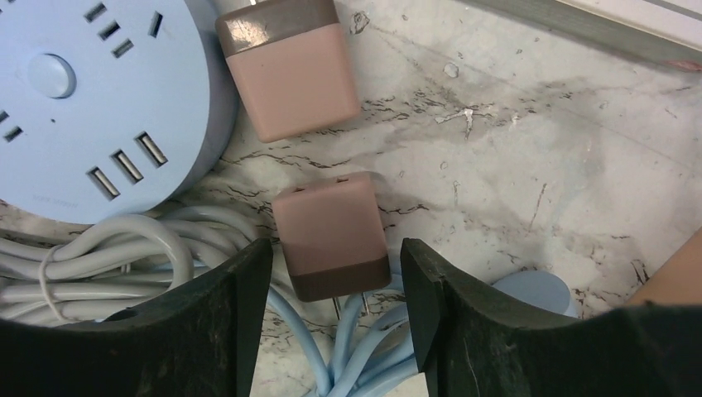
camera to pixel (411, 21) distance pls
Report lengths in inches. Leave out the unit. -> 5.5
Are the camera and pixel (663, 78) separated by more than 10 inches? (yes/no) -> no
Give the depth of pixel (288, 236) relative to the camera. Report lengths in inches. Leave out the unit. -> 5.5
How far into the scene is pixel (273, 330), counting from the camera, in inches? Leave out the unit. -> 7.3
Could you tell me how far apart pixel (411, 21) and pixel (288, 236) really are, in inches? Leave out the unit. -> 3.8
